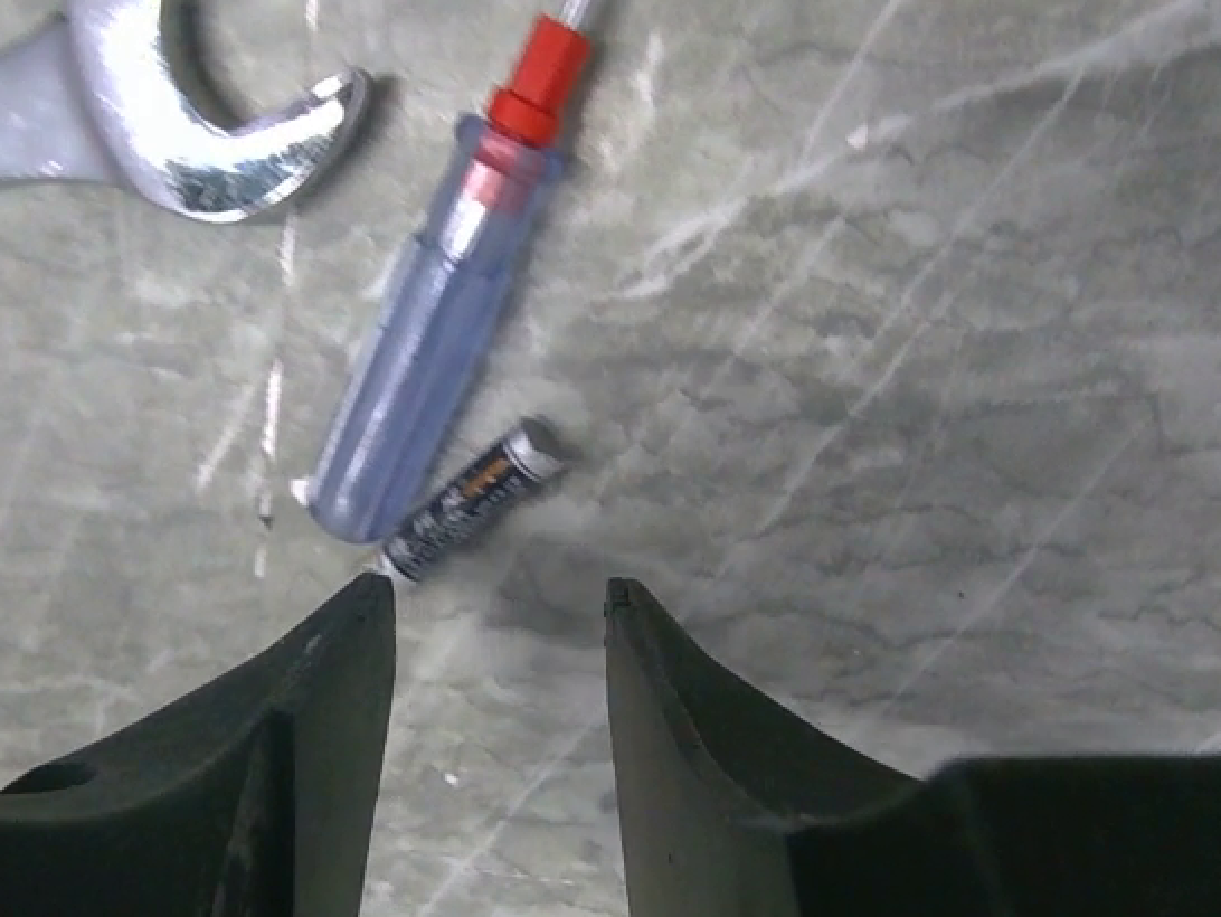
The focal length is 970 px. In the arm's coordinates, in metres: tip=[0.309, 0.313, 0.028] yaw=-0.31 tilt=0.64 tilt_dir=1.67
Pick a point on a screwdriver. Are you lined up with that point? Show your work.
Screwdriver: pixel (457, 260)
Where the gripper would land if lowered straight down: (527, 551)
Error right in the image ≈ -0.007 m
Error up in the image ≈ 0.049 m
Image right, in the arm's axes = (cos(yaw), sin(yaw)) = (cos(-0.31), sin(-0.31)) = (0.952, -0.305)
Image up, in the arm's axes = (-sin(yaw), cos(yaw)) = (0.305, 0.952)
Move = error right × image right + error up × image up = -0.007 × (0.952, -0.305) + 0.049 × (0.305, 0.952) = (0.008, 0.049) m
Target = tip + move = (0.309, 0.313) + (0.008, 0.049) = (0.317, 0.362) m
Length of the move = √(0.008² + 0.049²) = 0.050 m
Lined up (within 0.02 m)? 0.050 ≥ 0.02, so no
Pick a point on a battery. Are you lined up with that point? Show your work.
Battery: pixel (524, 461)
Where the gripper would land if lowered straight down: (527, 551)
Error right in the image ≈ 0.001 m
Error up in the image ≈ 0.017 m
Image right, in the arm's axes = (cos(yaw), sin(yaw)) = (cos(-0.31), sin(-0.31)) = (0.952, -0.305)
Image up, in the arm's axes = (-sin(yaw), cos(yaw)) = (0.305, 0.952)
Move = error right × image right + error up × image up = 0.001 × (0.952, -0.305) + 0.017 × (0.305, 0.952) = (0.006, 0.016) m
Target = tip + move = (0.309, 0.313) + (0.006, 0.016) = (0.315, 0.329) m
Length of the move = √(0.006² + 0.016²) = 0.017 m
Lined up (within 0.02 m)? 0.017 < 0.02, so yes
